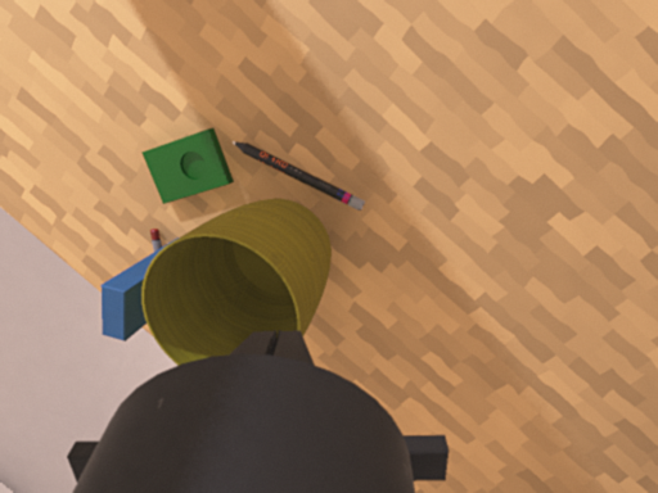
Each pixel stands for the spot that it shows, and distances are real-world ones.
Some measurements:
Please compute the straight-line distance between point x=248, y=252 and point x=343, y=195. 4 in.
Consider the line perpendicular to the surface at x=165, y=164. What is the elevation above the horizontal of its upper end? 90 degrees.
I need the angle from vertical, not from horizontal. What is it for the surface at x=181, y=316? 1 degree.
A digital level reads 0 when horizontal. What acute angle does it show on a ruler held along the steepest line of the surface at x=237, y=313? 85 degrees.
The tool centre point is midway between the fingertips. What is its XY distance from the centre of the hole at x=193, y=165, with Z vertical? 5 in.
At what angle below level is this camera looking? 66 degrees.
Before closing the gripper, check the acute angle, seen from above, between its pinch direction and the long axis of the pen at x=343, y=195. 25 degrees.
